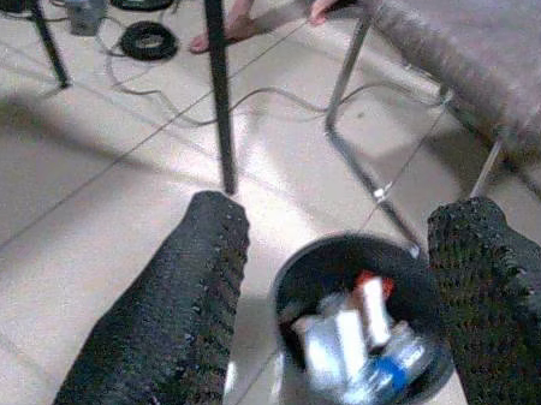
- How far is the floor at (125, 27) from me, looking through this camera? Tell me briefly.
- It's about 57.0 in away.
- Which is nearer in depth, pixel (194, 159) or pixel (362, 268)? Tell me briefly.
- Pretty sure it's pixel (362, 268).
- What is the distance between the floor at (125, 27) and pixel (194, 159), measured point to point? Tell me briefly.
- Somewhere around 23.6 in.
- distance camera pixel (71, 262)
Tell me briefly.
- 36.8 in from the camera.
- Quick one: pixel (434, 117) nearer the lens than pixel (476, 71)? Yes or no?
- No.
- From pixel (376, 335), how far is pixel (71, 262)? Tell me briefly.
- Just about 22.8 in.
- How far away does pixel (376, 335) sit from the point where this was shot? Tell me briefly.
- I'd say 26.4 in.
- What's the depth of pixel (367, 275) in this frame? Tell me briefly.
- Roughly 28.5 in.
